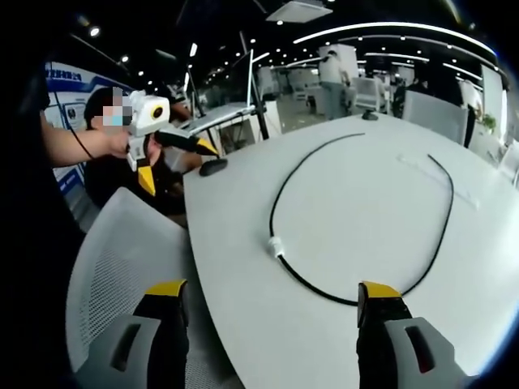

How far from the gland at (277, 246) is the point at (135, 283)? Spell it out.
Twenty-three centimetres
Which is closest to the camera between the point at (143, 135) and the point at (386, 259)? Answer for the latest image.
The point at (386, 259)
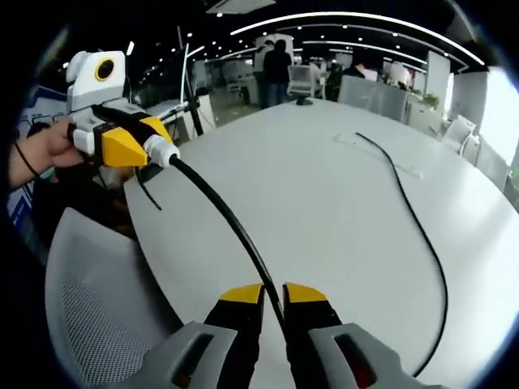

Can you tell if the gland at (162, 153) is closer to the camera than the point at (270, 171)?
Yes
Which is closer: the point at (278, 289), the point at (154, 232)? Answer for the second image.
The point at (278, 289)
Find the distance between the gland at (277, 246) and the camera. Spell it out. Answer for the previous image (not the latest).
Twenty-five centimetres
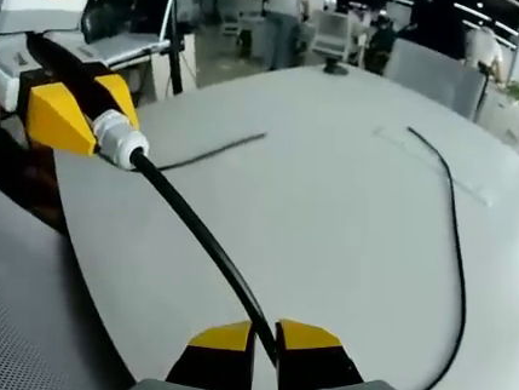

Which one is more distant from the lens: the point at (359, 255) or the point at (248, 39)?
The point at (248, 39)
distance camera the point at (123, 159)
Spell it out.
Ten centimetres
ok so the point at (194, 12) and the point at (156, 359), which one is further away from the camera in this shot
The point at (194, 12)
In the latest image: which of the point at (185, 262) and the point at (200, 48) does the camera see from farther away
The point at (200, 48)
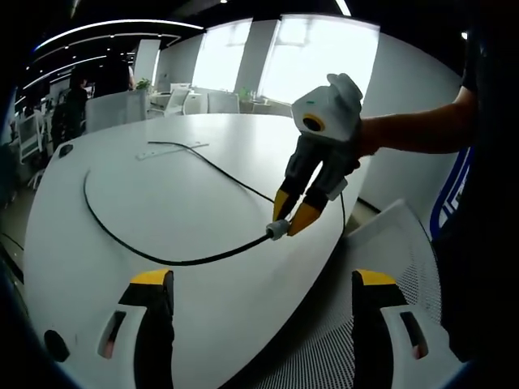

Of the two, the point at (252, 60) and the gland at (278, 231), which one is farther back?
The point at (252, 60)
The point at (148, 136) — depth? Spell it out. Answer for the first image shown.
Twenty-four centimetres
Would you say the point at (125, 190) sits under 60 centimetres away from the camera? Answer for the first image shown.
Yes
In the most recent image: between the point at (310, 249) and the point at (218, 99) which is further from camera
The point at (218, 99)
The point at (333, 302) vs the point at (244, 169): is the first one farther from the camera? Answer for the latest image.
No
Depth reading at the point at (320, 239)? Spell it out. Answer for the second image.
Twenty-five centimetres
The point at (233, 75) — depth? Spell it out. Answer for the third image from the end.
Three hundred sixty-nine centimetres
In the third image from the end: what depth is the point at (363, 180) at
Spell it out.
Thirty-four centimetres
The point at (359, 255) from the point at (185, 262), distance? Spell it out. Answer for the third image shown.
Twenty centimetres
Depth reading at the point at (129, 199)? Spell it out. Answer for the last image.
Thirty centimetres
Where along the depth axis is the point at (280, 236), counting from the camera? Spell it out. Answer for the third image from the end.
Twenty-six centimetres
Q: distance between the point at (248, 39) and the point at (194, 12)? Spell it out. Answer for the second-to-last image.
One hundred twenty-eight centimetres
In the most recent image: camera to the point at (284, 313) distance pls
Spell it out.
Twenty-one centimetres
